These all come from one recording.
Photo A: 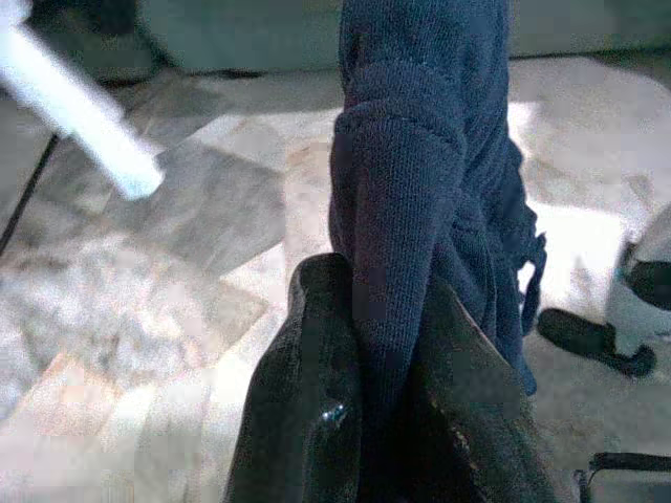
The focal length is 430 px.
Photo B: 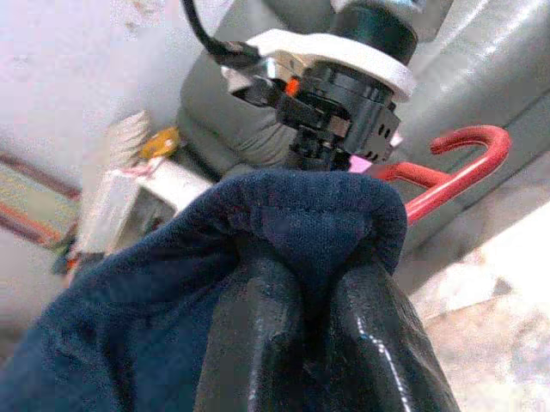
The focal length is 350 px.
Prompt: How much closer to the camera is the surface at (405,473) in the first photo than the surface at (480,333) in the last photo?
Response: 80.9 cm.

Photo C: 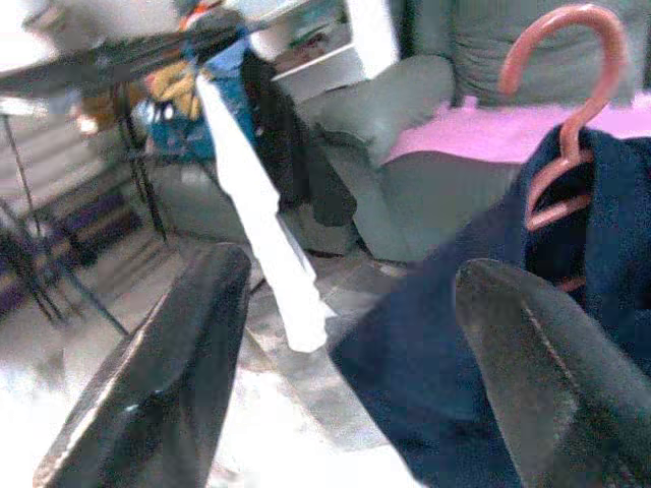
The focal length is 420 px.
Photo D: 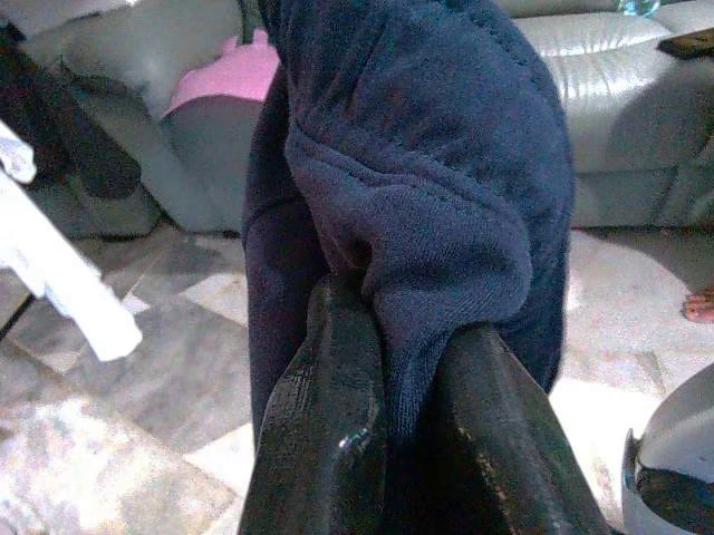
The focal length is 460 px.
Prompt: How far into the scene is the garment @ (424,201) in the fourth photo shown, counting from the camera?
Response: 7.4 cm.

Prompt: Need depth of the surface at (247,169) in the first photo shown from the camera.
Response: 106.2 cm.

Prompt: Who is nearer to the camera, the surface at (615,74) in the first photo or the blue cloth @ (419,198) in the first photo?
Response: The blue cloth @ (419,198) in the first photo.

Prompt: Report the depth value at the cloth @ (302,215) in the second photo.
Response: 6.8 cm.

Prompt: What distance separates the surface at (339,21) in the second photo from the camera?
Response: 17.3 cm.

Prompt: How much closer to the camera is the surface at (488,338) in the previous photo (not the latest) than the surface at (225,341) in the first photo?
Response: 79.8 cm.

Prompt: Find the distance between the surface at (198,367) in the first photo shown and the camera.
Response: 87.3 cm.

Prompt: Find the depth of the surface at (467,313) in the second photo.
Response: 91.9 cm.

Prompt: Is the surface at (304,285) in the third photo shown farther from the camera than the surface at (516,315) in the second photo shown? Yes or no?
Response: Yes.

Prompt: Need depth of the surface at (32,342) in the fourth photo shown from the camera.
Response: 113.3 cm.

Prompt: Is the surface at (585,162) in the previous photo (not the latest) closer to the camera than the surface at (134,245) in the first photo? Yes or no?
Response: Yes.

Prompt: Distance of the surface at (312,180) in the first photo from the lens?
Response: 101.5 cm.

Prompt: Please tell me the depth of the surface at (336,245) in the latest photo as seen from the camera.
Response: 9.4 cm.

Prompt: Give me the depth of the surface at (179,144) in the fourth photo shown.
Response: 99.9 cm.

